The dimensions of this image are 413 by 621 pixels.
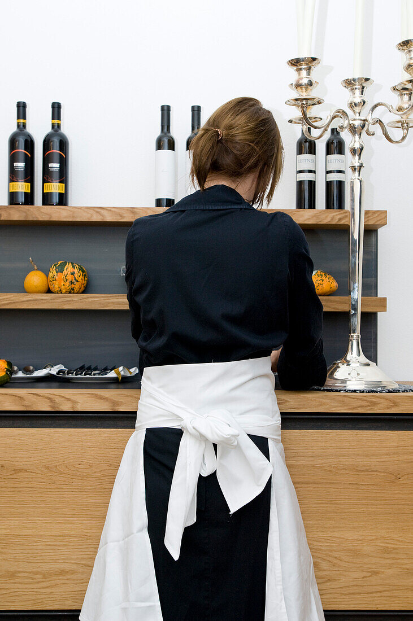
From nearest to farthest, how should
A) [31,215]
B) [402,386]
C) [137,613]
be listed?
[137,613]
[402,386]
[31,215]

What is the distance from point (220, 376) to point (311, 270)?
0.23 metres

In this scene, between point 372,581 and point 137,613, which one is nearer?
point 137,613

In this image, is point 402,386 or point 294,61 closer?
point 294,61

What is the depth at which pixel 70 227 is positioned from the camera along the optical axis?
1785 mm

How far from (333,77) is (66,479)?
152cm

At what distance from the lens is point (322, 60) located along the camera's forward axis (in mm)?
1824

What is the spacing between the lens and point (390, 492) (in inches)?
45.9

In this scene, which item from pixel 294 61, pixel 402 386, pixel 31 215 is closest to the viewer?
pixel 294 61

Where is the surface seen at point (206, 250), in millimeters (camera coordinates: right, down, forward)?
(0, -93, 835)

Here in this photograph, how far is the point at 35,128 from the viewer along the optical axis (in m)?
1.78

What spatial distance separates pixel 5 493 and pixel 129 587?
42 centimetres

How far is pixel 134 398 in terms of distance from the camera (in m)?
1.18

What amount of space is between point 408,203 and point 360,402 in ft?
3.02

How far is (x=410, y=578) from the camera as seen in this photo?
3.84ft

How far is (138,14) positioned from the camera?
71.0 inches

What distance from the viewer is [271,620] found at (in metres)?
0.88

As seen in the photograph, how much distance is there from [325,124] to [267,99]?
65 centimetres

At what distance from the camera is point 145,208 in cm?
159

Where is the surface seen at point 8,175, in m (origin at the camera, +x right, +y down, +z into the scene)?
(-0.60, -0.41, 1.64)

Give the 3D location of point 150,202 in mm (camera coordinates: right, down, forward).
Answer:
(-190, -362, 1807)

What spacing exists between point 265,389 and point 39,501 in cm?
59

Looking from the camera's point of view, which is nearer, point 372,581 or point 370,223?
point 372,581
